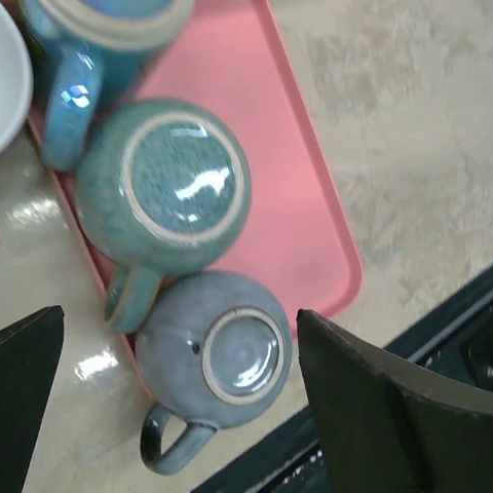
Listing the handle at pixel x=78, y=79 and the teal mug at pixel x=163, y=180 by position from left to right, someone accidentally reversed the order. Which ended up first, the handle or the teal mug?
The teal mug.
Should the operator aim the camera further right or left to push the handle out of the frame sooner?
Right.
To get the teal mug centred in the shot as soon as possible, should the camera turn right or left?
Left.
